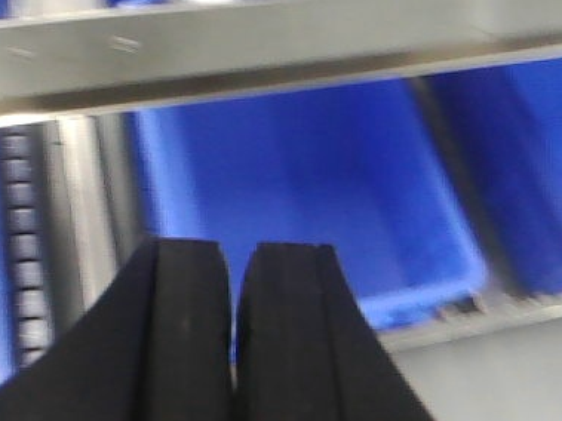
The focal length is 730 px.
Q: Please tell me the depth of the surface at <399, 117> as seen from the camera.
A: about 91.2 cm
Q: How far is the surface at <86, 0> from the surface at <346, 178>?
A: about 69.2 cm
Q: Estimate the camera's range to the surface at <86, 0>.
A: about 37.2 cm
